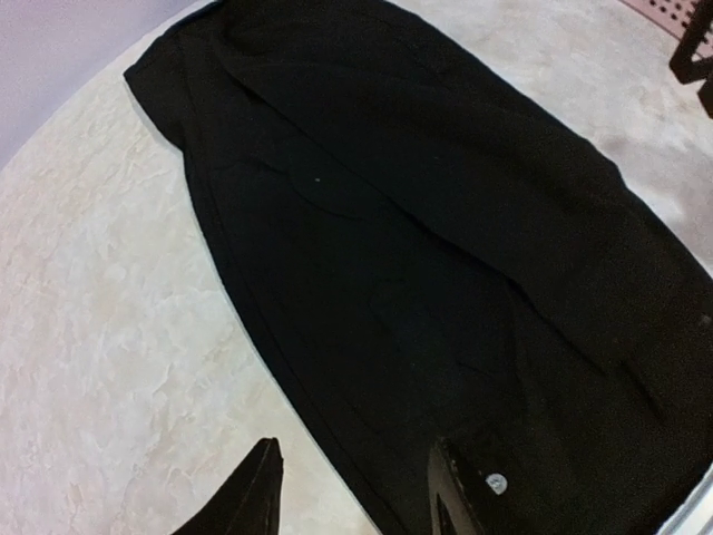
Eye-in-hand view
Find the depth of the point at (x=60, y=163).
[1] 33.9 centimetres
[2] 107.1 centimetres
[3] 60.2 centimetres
[1] 33.9 centimetres
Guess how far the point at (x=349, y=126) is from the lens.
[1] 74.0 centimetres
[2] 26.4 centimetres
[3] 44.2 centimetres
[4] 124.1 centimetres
[2] 26.4 centimetres
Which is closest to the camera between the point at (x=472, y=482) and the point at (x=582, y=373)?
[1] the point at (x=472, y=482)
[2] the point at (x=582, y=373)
[1] the point at (x=472, y=482)
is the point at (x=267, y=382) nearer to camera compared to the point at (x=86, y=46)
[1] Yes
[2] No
[1] Yes
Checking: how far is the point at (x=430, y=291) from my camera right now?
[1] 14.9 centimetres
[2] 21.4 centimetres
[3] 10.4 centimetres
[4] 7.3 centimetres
[2] 21.4 centimetres
